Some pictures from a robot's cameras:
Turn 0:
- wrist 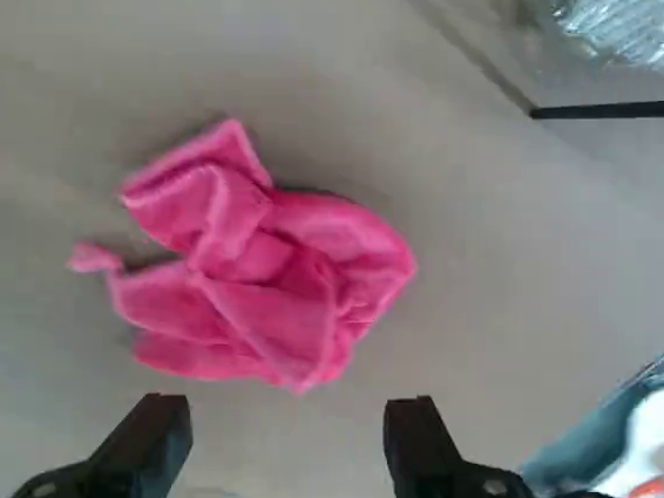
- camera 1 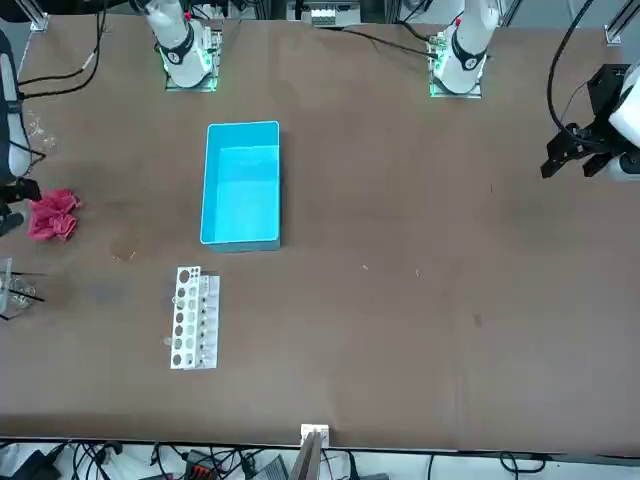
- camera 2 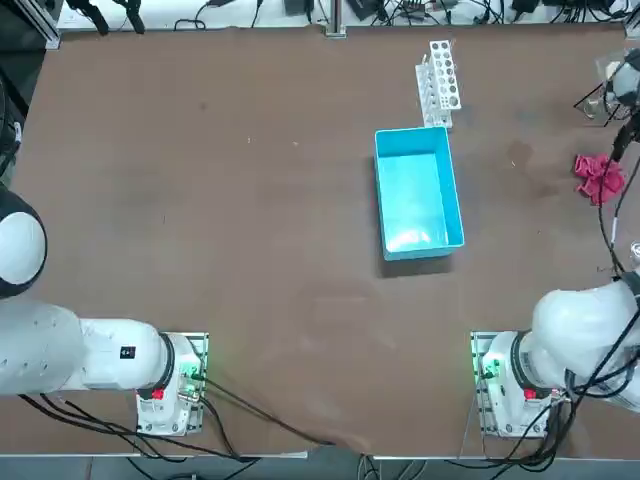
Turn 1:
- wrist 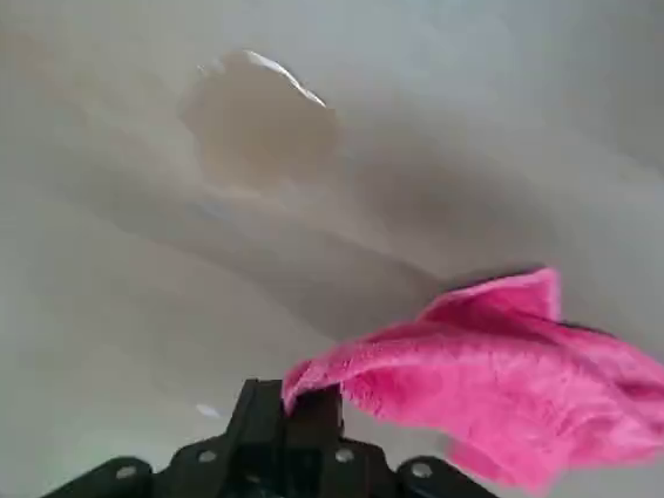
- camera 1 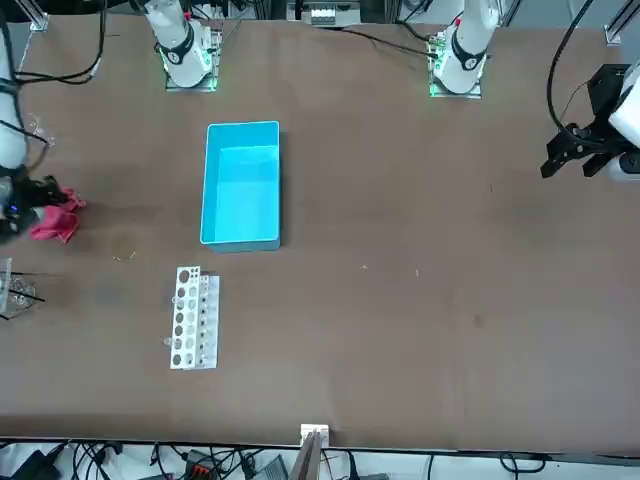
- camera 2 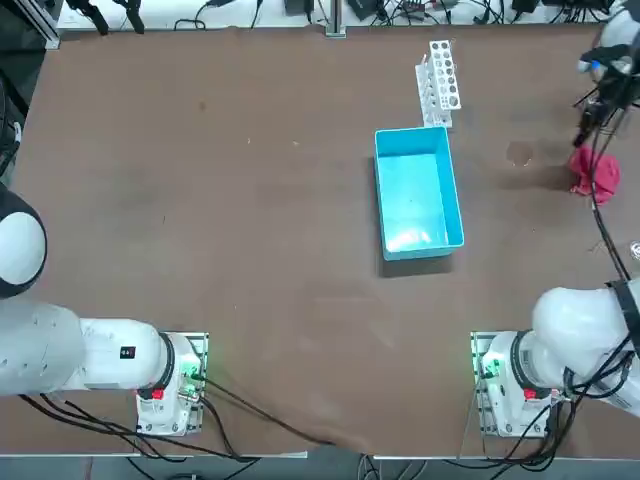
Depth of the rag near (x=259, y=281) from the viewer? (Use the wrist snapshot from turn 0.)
228 millimetres
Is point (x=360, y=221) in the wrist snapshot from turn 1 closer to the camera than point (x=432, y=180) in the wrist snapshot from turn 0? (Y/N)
N
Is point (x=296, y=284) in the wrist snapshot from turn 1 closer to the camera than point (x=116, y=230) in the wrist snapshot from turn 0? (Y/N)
N
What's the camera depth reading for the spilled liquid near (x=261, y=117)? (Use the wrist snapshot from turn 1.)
264 millimetres
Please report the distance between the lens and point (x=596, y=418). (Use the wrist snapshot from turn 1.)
286 millimetres
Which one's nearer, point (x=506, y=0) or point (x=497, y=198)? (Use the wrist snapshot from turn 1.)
point (x=506, y=0)
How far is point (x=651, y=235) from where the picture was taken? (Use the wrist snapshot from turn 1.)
258 millimetres
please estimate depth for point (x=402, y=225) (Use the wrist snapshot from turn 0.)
251 millimetres
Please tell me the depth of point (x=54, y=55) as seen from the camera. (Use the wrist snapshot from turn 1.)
268 millimetres
